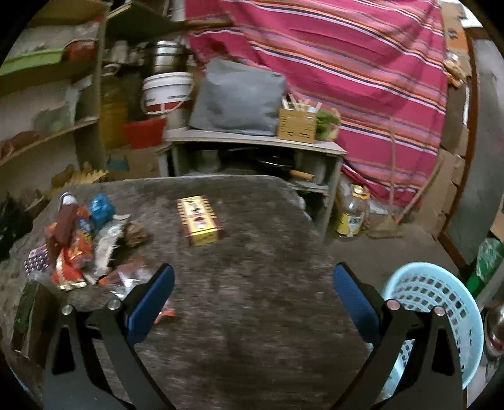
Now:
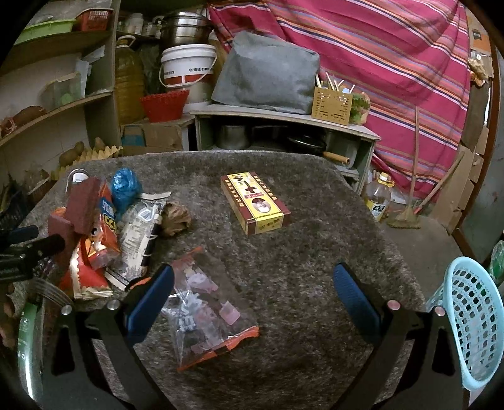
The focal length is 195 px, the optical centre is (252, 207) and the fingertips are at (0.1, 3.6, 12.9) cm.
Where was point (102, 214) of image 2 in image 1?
[79, 229]
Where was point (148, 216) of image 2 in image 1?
[115, 232]
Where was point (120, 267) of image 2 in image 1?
[92, 268]
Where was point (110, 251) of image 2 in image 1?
[85, 256]
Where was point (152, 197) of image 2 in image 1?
[120, 217]
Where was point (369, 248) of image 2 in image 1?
[294, 257]
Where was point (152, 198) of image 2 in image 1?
[120, 218]
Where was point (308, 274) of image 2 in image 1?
[228, 277]
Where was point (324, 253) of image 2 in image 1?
[247, 261]
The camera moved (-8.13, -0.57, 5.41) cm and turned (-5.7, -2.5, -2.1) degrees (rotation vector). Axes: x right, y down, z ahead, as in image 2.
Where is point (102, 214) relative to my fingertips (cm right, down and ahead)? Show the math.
Same point in image 1: (79, 229)
Lens distortion: too large to triangulate
Depth by eye ≈ 16.7 cm
Right of the camera ≈ -16.6 cm
Down from the camera ≈ 0.8 cm
From the fingertips = (right, down, depth) − fingertips = (-16.6, 0.8, 16.7) − (0.1, 3.6, 12.9) = (-16.7, -2.8, 3.8) cm
Between the fingers? no
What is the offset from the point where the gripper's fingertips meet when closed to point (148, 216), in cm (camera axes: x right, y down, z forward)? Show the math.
Same point in image 1: (115, 232)
Lens distortion: too large to triangulate
Depth by eye ≈ 19.4 cm
Right of the camera ≈ -11.6 cm
Down from the camera ≈ 1.0 cm
From the fingertips = (right, down, depth) − fingertips = (-11.6, 1.0, 19.4) − (0.1, 3.6, 12.9) = (-11.7, -2.6, 6.5) cm
Between the fingers? no
